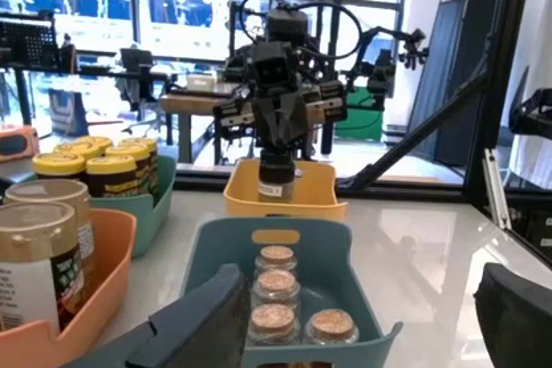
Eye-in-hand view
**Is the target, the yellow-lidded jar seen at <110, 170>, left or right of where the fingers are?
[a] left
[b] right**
[a] left

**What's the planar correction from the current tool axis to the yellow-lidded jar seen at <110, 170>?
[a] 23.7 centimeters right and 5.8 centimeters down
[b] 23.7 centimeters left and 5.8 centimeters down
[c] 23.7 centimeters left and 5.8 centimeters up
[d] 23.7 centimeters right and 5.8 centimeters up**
[b] 23.7 centimeters left and 5.8 centimeters down

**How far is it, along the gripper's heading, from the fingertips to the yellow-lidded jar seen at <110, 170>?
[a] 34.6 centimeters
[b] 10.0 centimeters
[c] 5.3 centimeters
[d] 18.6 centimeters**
[a] 34.6 centimeters

